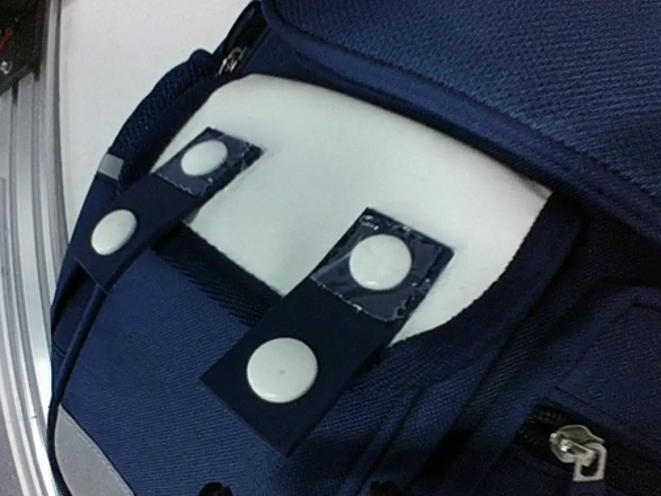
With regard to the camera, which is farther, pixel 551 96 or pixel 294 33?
pixel 294 33

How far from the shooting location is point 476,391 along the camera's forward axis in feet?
0.34

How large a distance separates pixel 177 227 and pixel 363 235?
49mm

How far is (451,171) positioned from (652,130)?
0.06 metres

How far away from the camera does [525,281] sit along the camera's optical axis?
0.315 feet

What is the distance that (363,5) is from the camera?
0.13m

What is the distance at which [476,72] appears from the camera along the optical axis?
0.365 ft

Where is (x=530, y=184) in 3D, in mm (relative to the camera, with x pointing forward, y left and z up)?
(108, -51, 17)

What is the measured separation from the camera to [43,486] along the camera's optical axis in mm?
257

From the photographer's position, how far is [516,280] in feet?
0.32

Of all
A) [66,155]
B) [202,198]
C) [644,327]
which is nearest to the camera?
[644,327]

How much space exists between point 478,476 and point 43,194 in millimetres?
344

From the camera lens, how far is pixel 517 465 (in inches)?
3.79

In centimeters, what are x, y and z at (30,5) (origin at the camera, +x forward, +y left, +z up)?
(34.2, 29.7, 25.1)

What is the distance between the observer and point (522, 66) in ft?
0.35

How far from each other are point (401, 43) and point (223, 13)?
24.4 centimetres

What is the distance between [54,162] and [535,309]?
354mm

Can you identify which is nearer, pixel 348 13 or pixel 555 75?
pixel 555 75

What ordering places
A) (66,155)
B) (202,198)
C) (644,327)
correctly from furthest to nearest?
(66,155)
(202,198)
(644,327)

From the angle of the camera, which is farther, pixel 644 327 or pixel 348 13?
pixel 348 13

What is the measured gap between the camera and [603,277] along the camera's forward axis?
0.10 metres

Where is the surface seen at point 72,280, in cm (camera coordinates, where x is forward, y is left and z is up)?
(19.3, 12.4, -1.4)

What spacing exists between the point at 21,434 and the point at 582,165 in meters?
0.38
